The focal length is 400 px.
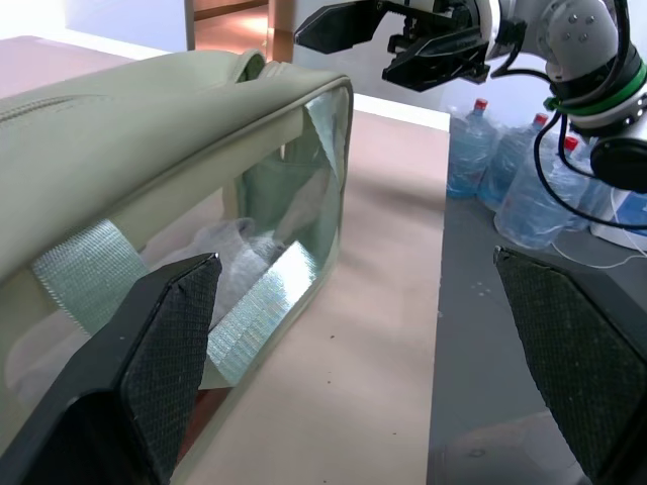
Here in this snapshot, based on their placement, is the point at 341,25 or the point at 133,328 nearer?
the point at 133,328

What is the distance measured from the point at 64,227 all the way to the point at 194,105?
6.1 centimetres

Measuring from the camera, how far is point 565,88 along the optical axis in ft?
1.028

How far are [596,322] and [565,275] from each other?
0.42 inches

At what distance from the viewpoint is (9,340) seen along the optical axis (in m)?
0.102

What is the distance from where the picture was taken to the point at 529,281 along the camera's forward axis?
3.32 inches

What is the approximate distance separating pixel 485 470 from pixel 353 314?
24.5cm

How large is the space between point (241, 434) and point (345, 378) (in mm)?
68

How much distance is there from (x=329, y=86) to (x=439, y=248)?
20.7cm

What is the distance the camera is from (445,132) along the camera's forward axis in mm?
601

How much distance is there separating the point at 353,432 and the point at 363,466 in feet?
0.059

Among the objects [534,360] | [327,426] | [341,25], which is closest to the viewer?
[534,360]

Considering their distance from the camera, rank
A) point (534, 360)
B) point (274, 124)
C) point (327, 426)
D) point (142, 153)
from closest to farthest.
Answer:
point (534, 360)
point (142, 153)
point (274, 124)
point (327, 426)

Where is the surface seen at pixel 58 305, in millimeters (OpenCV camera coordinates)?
(-73, 17, 109)

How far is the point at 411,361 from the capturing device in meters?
0.258

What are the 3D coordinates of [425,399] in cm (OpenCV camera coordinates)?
(6.1, 9.4, 23.7)

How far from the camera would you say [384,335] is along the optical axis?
27.2cm

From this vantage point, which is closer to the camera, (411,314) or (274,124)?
(274,124)

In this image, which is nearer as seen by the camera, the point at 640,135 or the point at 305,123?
the point at 305,123

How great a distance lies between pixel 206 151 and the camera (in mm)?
142

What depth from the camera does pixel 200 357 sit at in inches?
3.40

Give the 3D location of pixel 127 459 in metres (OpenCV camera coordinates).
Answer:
(-0.030, 0.033, 0.060)

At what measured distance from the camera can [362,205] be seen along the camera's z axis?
402mm
